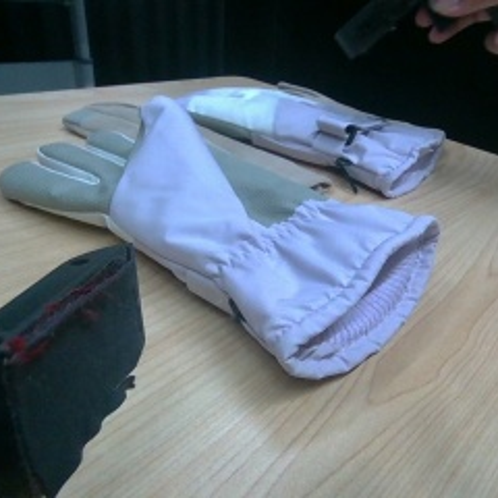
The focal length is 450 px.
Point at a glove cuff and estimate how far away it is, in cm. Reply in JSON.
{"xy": [324, 281], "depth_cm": 17.7}
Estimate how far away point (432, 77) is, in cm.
60.3
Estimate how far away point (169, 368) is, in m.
0.168
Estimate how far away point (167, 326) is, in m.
0.187
